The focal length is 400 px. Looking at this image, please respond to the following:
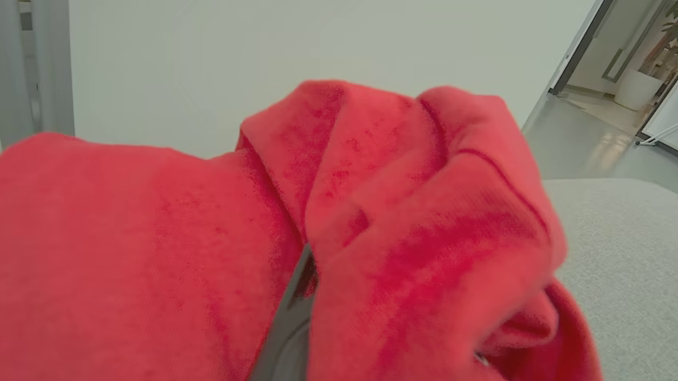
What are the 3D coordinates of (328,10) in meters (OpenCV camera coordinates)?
(-0.013, -0.238, 0.531)

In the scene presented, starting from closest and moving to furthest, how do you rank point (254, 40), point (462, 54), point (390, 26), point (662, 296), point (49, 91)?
1. point (662, 296)
2. point (49, 91)
3. point (254, 40)
4. point (390, 26)
5. point (462, 54)

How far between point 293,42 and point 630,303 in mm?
463

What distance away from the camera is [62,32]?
1.300 ft

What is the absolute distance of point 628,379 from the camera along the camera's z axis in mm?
220

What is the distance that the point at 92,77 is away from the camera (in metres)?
0.431

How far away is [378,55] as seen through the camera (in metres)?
0.615

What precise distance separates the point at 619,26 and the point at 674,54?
0.590 metres

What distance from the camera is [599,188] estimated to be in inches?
20.66

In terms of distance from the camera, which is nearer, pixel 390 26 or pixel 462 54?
pixel 390 26

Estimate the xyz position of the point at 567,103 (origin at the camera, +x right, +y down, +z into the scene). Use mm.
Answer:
(1823, -688, 3229)

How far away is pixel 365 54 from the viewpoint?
1.966 feet

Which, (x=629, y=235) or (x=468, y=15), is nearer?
(x=629, y=235)

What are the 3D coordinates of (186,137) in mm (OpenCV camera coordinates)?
(-207, -72, 529)

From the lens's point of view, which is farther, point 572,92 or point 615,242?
point 572,92

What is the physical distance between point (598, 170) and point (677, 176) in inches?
28.70

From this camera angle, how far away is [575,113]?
3006mm

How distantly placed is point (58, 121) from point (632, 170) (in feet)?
8.261

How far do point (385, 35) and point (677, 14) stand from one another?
396.2 centimetres

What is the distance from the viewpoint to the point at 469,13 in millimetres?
655

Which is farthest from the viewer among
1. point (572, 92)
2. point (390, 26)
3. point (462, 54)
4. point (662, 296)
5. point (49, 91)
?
point (572, 92)

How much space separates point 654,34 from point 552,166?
8.743 feet

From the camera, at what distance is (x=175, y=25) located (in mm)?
448
